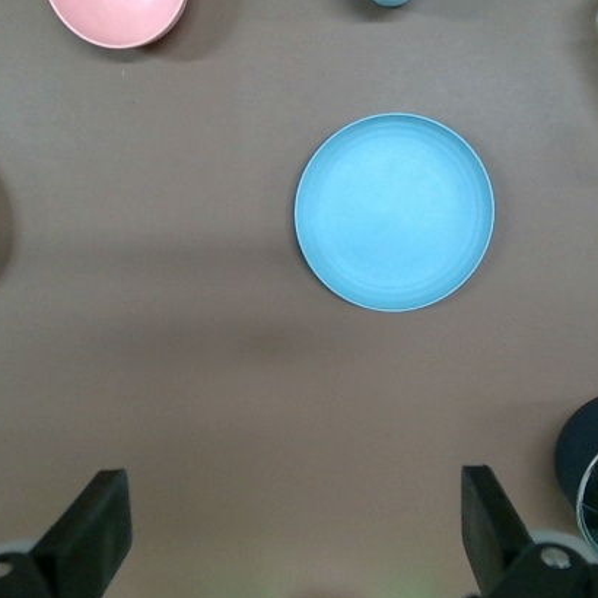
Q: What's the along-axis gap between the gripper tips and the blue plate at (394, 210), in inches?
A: 17.1
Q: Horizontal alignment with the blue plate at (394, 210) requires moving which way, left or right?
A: right
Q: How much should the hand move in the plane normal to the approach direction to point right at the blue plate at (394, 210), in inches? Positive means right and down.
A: (3.0, -2.8)
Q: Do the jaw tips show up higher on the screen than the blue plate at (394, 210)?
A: no
